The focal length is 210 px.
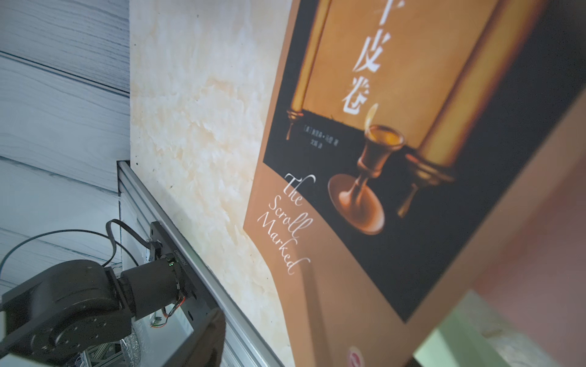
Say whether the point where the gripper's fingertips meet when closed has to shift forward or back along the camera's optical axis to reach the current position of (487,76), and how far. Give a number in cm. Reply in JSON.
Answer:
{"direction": "back", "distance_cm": 2.8}

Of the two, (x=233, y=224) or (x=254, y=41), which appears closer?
(x=254, y=41)

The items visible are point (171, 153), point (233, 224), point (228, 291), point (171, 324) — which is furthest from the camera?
point (171, 324)

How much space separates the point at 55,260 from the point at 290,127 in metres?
0.606

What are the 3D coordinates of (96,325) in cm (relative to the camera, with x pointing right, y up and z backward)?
(-19.6, -12.6, -20.7)

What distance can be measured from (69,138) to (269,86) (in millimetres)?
439

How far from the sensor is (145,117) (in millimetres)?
321

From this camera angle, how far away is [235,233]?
213 millimetres

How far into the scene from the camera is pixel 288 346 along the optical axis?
0.601 ft

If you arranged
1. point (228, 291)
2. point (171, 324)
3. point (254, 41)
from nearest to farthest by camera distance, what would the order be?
point (254, 41)
point (228, 291)
point (171, 324)

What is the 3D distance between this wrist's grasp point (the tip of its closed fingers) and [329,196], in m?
0.058

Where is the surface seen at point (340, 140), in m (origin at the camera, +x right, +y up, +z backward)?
(0.027, 0.026, -0.111)

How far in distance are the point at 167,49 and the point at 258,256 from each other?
0.855ft

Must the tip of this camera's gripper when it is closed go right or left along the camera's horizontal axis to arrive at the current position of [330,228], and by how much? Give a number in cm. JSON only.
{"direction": "right", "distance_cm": 1.9}

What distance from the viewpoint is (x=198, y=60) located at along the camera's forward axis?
0.216 metres

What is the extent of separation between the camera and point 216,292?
9.82 inches

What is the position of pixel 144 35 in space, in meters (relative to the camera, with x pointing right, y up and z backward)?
(-0.203, 0.203, -0.286)

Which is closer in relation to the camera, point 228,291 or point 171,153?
point 228,291

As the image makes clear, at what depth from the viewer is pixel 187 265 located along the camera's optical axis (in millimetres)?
280

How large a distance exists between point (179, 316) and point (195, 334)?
0.312 m

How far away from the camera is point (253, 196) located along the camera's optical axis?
0.594 feet

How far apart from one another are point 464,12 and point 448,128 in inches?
1.39

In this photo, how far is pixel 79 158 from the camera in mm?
391

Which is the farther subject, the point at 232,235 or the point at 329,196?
the point at 232,235

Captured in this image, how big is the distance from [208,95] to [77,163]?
0.372m

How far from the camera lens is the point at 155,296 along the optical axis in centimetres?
25.8

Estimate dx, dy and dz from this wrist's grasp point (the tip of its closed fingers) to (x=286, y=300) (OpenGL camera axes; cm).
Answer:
(-0.8, -3.3, -7.6)
